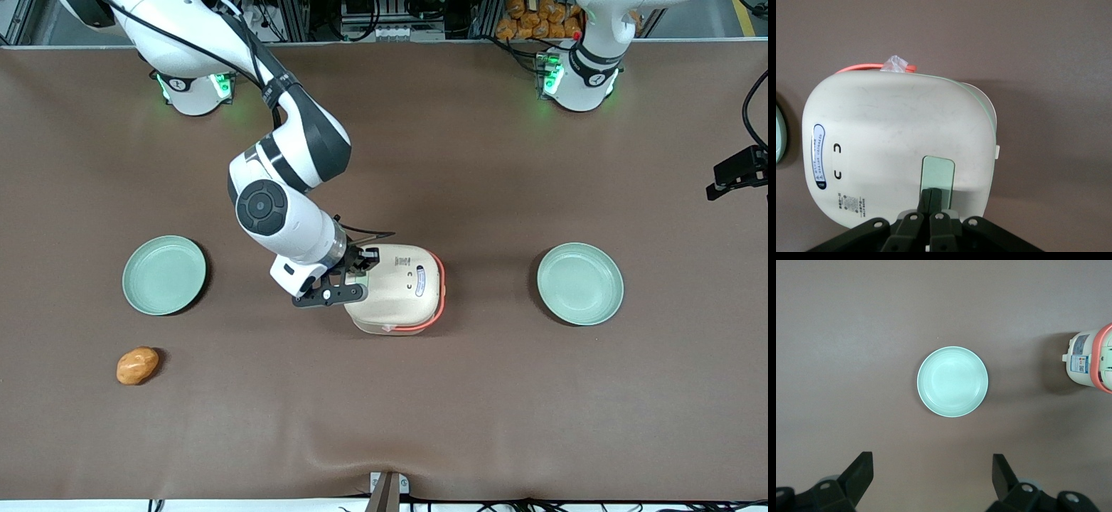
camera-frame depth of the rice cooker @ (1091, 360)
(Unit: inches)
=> Somewhere near 17.3 inches.
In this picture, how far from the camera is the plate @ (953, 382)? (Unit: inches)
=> I'd estimate 21.9 inches.
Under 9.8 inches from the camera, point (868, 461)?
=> yes
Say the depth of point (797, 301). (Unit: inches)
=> Its depth is about 20.5 inches.
